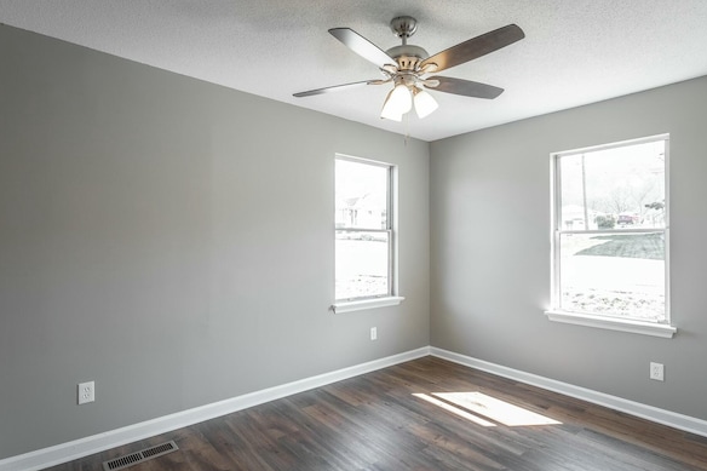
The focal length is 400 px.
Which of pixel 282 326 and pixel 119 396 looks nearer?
pixel 119 396

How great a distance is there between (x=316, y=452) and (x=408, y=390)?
1247mm

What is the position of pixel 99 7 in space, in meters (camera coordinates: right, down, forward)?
(-1.30, -1.16, 2.06)

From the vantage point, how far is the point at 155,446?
2600 mm

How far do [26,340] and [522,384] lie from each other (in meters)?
3.81

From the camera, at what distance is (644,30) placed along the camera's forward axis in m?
2.22

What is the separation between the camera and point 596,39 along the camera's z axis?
2323 mm

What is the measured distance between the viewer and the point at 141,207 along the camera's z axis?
273cm

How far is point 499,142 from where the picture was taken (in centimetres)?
405

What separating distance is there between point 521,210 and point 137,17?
3.39 meters

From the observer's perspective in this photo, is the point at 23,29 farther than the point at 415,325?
No

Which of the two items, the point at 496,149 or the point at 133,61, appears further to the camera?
the point at 496,149

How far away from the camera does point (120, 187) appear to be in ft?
8.68

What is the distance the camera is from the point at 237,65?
9.00ft

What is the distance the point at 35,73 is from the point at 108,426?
86.6 inches

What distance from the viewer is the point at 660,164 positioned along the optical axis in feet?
10.1

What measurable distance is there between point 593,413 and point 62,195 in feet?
13.2

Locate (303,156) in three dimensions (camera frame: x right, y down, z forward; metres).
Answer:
(-0.45, -0.70, 3.59)

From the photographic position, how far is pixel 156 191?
2793 mm

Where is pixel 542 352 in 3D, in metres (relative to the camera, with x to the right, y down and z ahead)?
(1.74, 1.08, 3.68)

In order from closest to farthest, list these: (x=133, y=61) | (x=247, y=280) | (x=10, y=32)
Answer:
(x=10, y=32)
(x=133, y=61)
(x=247, y=280)

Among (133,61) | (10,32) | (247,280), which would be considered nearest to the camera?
(10,32)

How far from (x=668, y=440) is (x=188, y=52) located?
4.06m
